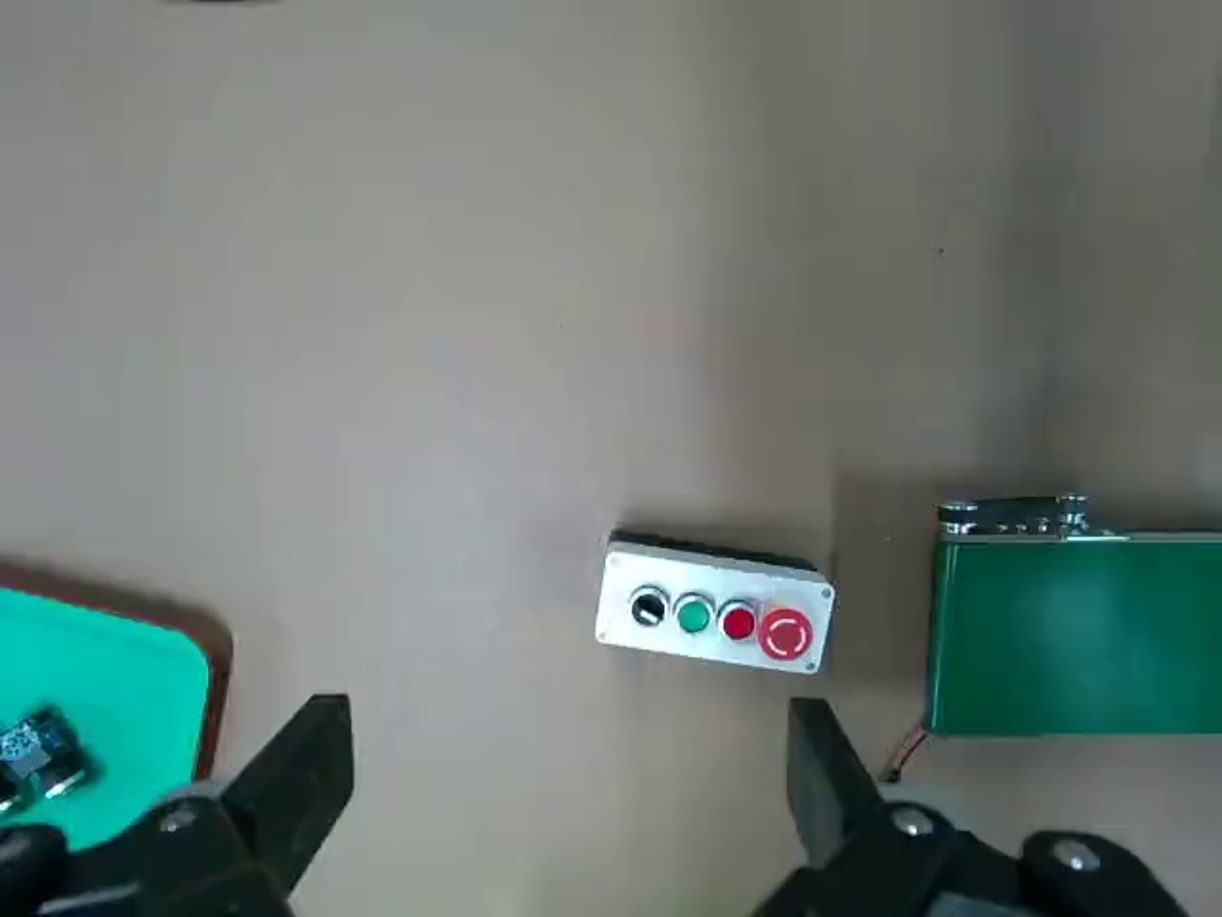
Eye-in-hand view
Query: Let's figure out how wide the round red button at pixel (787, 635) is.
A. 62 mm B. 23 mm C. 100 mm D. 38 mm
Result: D
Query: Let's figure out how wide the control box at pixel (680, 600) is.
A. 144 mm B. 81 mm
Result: B
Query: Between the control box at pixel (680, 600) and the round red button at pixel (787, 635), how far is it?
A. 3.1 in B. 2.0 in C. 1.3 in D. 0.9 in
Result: A
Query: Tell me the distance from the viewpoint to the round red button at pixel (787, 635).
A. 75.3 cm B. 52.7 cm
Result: B
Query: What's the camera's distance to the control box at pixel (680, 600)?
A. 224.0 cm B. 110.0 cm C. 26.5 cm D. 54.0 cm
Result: D
